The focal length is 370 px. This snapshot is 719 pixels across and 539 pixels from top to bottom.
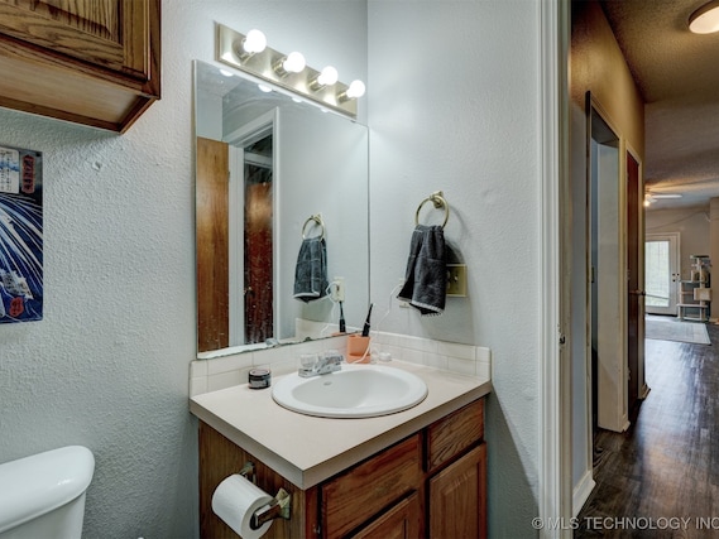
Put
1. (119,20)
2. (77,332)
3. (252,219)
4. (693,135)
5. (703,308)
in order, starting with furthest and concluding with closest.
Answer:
(703,308)
(693,135)
(252,219)
(77,332)
(119,20)

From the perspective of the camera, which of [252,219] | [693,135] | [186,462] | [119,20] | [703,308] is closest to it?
[119,20]

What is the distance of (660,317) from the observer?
8233 millimetres

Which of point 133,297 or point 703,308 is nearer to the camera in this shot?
point 133,297

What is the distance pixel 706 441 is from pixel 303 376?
266cm

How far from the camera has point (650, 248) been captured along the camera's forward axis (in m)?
8.69

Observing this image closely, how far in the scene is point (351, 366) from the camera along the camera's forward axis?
4.78 feet

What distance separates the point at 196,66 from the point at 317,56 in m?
0.55

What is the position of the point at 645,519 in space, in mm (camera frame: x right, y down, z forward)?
(1268, 1112, 1652)

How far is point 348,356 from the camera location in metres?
1.55

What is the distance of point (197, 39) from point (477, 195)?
1.07 metres

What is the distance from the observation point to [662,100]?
313 centimetres

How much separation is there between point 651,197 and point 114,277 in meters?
8.52

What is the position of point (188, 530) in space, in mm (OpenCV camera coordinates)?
(-525, 804, 1140)

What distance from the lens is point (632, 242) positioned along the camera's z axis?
2.87 metres

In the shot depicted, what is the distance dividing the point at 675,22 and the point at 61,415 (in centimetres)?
329

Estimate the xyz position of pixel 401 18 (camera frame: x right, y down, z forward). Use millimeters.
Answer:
(179, -1086, 1604)

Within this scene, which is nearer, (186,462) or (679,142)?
(186,462)

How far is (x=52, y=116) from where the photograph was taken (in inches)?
35.6

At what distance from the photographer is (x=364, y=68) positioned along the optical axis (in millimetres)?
1731

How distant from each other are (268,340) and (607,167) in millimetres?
2388

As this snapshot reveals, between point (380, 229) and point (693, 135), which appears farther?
point (693, 135)

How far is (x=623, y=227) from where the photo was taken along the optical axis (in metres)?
2.40
